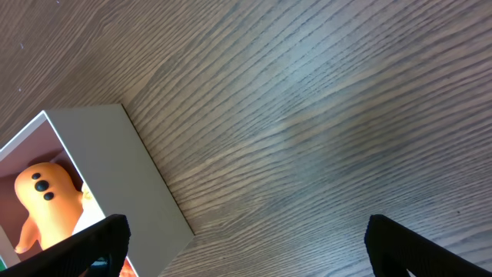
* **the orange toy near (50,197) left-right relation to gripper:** Left
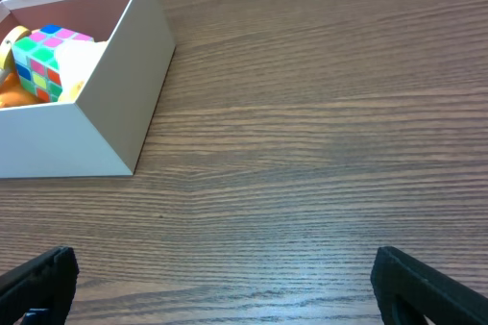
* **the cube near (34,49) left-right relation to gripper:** Left
